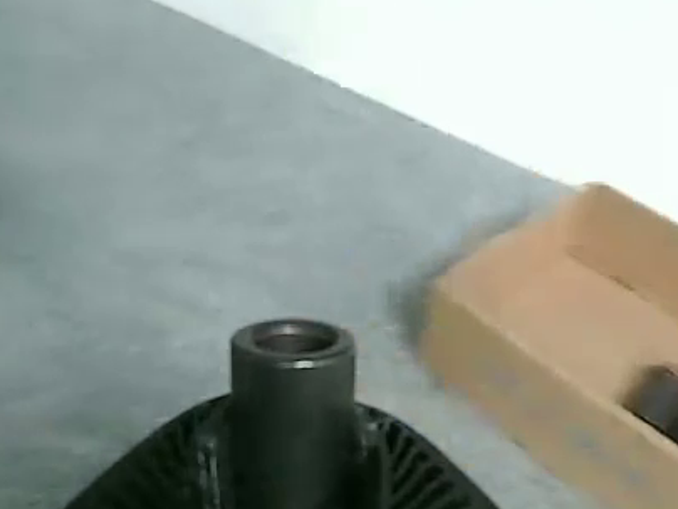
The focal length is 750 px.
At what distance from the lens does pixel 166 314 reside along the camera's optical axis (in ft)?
1.162

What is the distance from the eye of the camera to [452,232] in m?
0.447

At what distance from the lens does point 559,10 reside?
464mm

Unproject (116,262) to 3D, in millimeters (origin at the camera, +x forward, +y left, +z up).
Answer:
(375, 110, -4)

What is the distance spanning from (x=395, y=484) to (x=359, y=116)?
454mm

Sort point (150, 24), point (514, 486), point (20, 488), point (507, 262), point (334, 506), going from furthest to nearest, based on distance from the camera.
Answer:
1. point (150, 24)
2. point (507, 262)
3. point (514, 486)
4. point (20, 488)
5. point (334, 506)

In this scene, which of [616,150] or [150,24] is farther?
[150,24]

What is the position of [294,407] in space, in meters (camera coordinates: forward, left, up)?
(0.106, 0.006, -0.021)

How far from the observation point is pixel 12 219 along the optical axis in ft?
1.275

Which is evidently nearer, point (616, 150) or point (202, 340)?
point (202, 340)

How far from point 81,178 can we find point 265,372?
35.1 cm

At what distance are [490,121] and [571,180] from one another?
0.221ft

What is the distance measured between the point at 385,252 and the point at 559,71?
0.171 meters

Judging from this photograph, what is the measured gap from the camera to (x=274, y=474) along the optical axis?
10.7cm

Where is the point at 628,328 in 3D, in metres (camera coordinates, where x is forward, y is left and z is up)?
(0.401, -0.153, -0.039)

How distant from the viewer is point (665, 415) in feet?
1.116

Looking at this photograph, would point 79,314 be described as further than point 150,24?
No

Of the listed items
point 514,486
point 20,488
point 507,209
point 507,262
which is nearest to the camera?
point 20,488

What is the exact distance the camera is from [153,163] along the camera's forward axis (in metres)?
0.448

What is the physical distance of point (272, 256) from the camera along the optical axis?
0.401 metres

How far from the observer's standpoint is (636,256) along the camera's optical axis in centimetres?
41.7

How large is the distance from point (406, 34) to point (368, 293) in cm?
22.4
